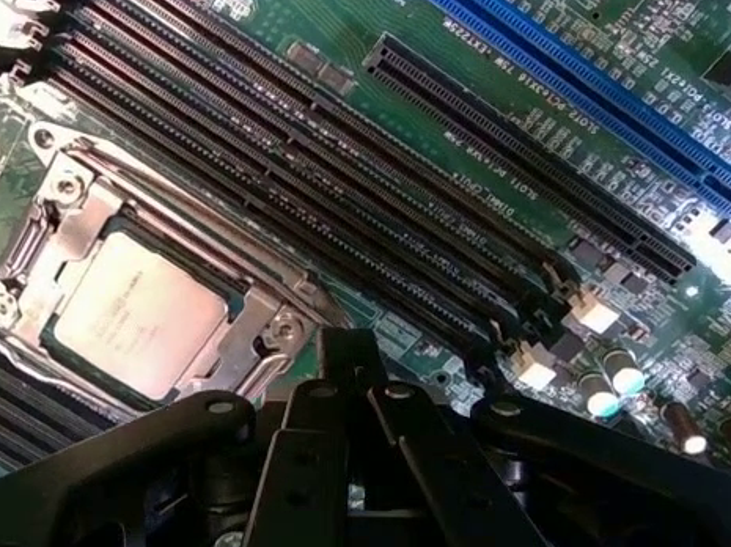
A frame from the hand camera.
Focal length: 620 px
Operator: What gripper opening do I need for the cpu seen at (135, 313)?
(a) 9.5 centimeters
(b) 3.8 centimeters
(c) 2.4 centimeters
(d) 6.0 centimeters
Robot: b
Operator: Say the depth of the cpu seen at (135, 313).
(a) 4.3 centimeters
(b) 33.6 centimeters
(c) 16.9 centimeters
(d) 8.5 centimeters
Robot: c
